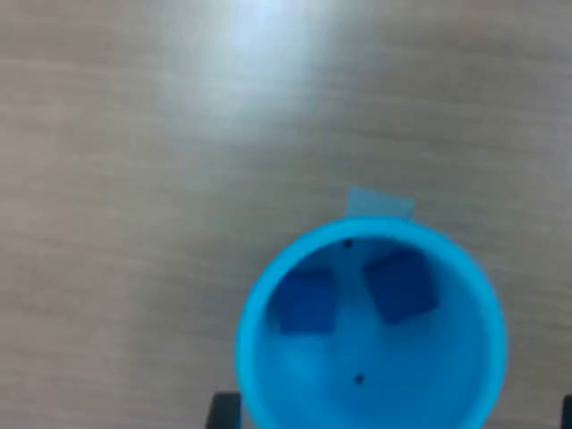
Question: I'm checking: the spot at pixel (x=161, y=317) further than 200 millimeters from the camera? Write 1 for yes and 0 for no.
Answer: 1

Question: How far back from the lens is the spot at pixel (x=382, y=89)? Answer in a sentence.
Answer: The camera is separated from the spot at pixel (x=382, y=89) by 271 millimeters.

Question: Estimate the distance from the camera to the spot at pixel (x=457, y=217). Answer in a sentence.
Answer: The spot at pixel (x=457, y=217) has a depth from the camera of 273 millimeters.

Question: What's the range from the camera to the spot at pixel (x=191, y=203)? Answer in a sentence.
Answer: The spot at pixel (x=191, y=203) appears at a camera distance of 278 millimeters.

